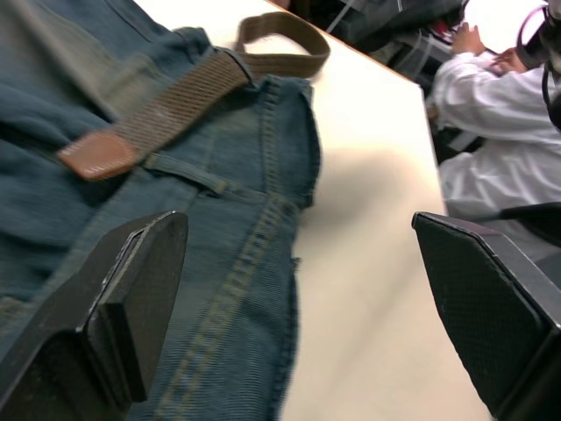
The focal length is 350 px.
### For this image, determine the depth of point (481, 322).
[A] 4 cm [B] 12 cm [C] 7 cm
C

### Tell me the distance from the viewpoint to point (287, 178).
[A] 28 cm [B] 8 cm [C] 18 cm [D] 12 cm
A

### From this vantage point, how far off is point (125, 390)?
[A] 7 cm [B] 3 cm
A

